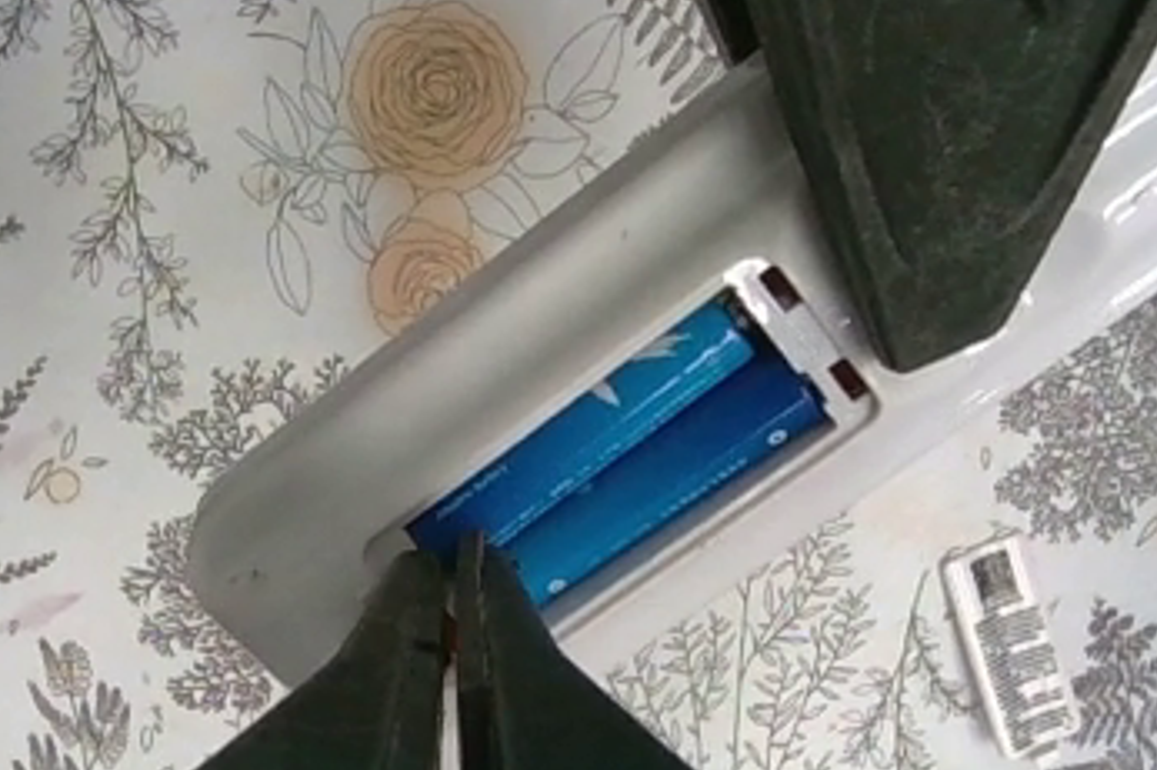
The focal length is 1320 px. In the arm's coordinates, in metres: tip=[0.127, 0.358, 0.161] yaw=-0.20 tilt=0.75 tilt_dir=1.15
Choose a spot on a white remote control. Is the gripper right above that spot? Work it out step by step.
White remote control: pixel (1141, 165)
Spot straight below the gripper: (328, 400)
Gap right in the picture ~ 0.066 m
Gap up in the picture ~ 0.046 m
Picture right, in the arm's axes = (cos(yaw), sin(yaw)) = (cos(-0.20), sin(-0.20)) = (0.980, -0.199)
Picture up, in the arm's axes = (-sin(yaw), cos(yaw)) = (0.199, 0.980)
Move = gap right * picture right + gap up * picture up = 0.066 * (0.980, -0.199) + 0.046 * (0.199, 0.980) = (0.074, 0.032) m
Goal = tip + move = (0.127, 0.358) + (0.074, 0.032) = (0.201, 0.390) m
Distance to move = sqrt(0.074**2 + 0.032**2) = 0.081 m
Lined up (within 0.02 m)? 0.081 >= 0.02, so no
